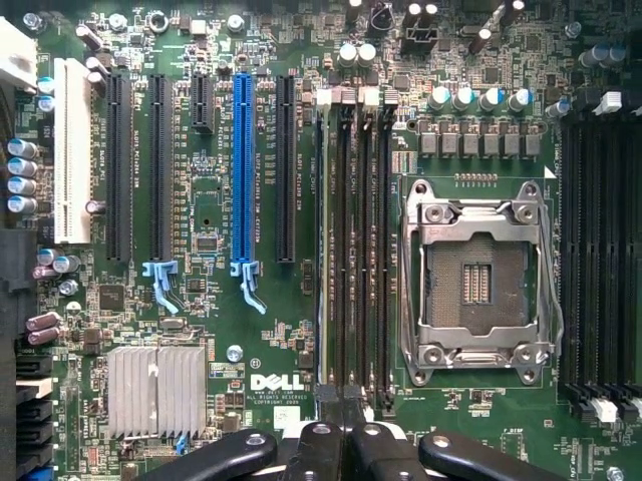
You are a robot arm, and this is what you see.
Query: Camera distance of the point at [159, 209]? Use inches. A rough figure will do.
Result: I'd say 8 inches.
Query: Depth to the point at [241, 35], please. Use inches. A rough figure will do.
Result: Its depth is about 8 inches.
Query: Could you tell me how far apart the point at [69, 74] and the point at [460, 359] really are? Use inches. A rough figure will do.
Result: Close to 9 inches.
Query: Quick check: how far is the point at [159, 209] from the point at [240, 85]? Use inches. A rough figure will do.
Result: They're about 3 inches apart.
